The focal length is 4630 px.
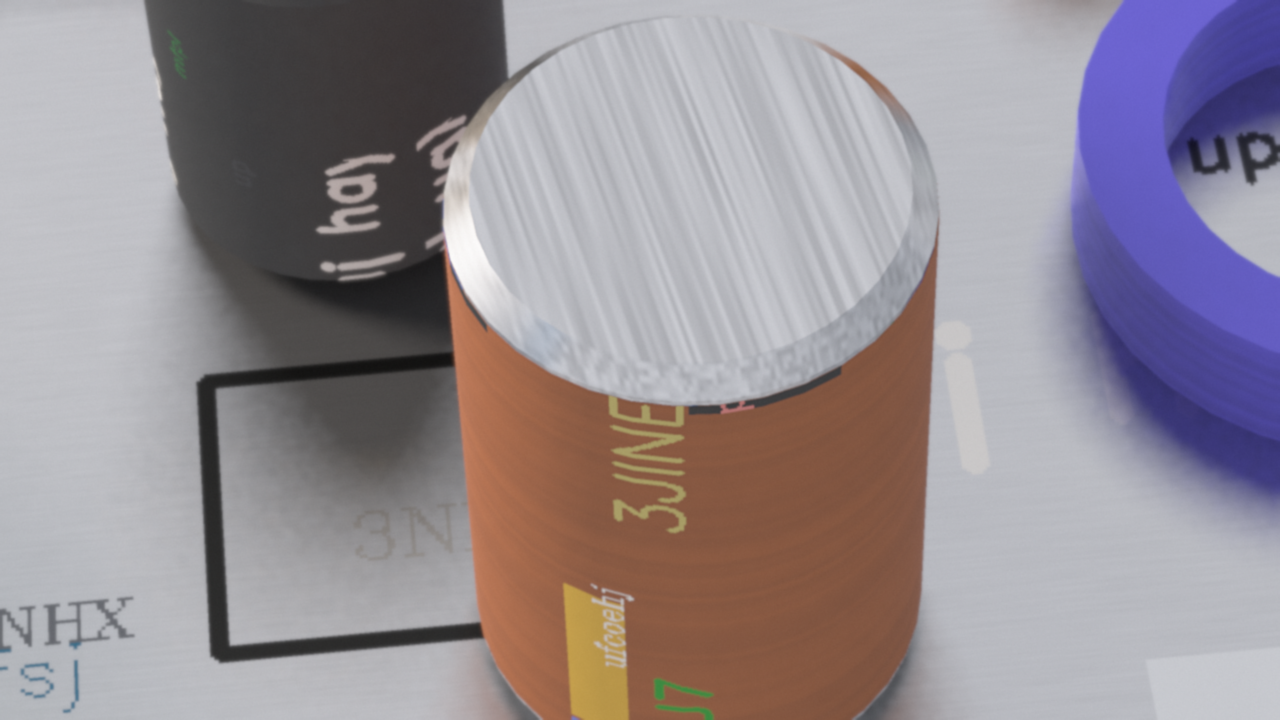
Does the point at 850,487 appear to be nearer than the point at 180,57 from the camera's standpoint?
Yes

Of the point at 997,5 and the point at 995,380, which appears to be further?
the point at 997,5

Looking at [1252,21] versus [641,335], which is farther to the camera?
[1252,21]

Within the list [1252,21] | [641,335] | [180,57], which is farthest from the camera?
[1252,21]

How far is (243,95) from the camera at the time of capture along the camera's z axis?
2.537ft

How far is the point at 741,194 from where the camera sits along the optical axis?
2.250 feet

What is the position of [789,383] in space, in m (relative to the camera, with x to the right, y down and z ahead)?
(0.022, 0.003, 0.670)

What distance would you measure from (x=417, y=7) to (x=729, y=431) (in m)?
0.121

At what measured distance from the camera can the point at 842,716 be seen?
0.751 meters

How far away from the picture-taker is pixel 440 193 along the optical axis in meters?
0.801

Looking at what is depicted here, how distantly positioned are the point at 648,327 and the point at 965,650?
0.400 ft

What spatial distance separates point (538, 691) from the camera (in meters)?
0.750

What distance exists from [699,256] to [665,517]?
4.1 centimetres

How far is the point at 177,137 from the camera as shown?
31.56 inches

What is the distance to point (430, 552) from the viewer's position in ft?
2.566

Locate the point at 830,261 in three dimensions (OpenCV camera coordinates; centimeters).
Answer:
(2.8, -1.4, 67.8)

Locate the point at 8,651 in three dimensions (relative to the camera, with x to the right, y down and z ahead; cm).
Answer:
(-10.5, 4.9, 77.2)

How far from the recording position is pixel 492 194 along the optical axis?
2.253 feet

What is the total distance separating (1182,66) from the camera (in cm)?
81.6

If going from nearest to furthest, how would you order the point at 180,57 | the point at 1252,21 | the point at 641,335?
the point at 641,335 < the point at 180,57 < the point at 1252,21

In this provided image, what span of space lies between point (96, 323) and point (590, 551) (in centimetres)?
14.3

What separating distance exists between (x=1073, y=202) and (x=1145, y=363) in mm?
34
